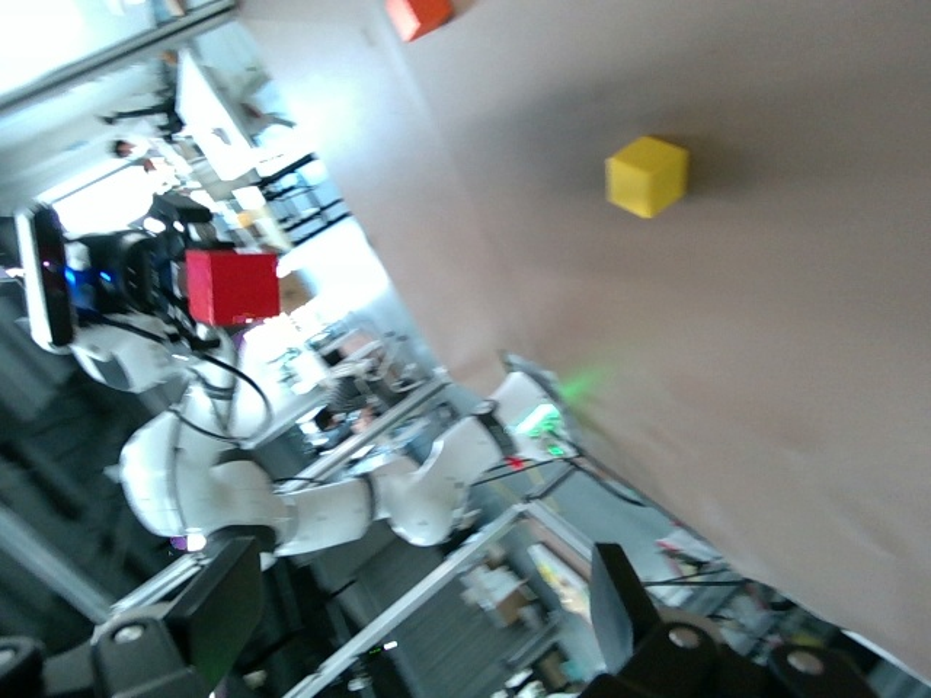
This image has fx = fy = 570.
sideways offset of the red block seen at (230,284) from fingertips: Left 11.3 centimeters
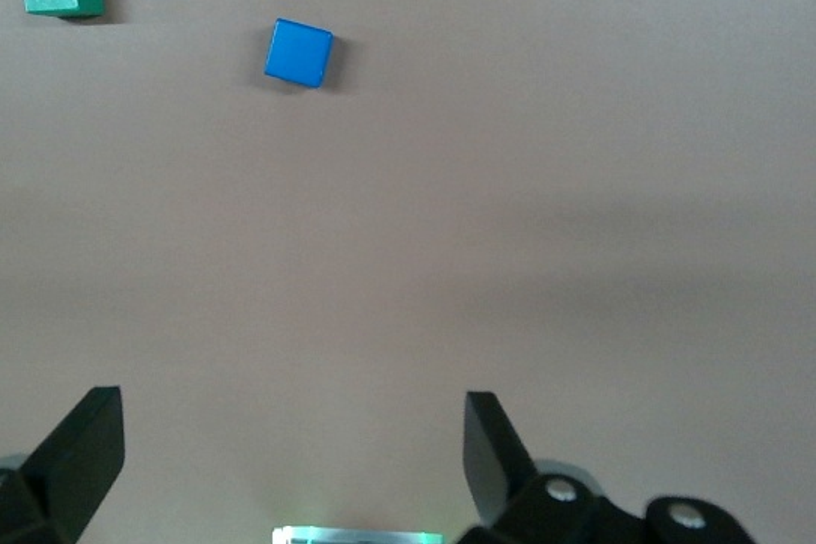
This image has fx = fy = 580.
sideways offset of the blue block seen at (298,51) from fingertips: Left 1.9 centimeters
